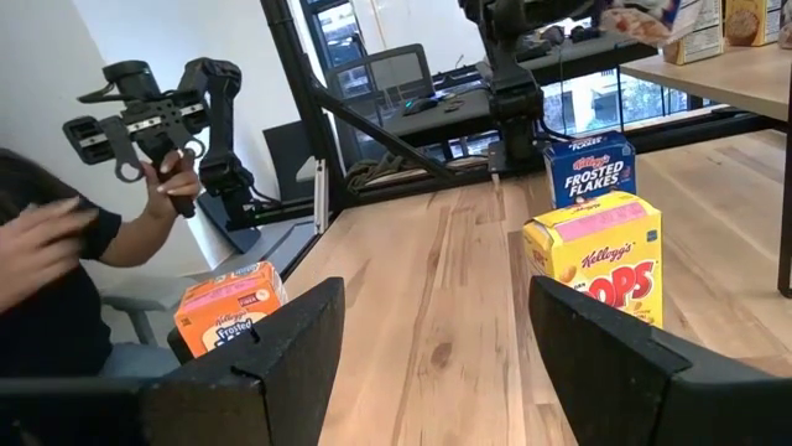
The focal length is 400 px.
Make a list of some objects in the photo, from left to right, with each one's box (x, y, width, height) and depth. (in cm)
- orange cereal box: [174, 261, 113, 96], 29.4 cm
- black office chair: [325, 45, 109, 123], 188.0 cm
- yellow food box: [523, 192, 140, 136], 24.2 cm
- blue cereal box: [544, 131, 92, 77], 37.8 cm
- yellow food box: [662, 0, 62, 64], 46.3 cm

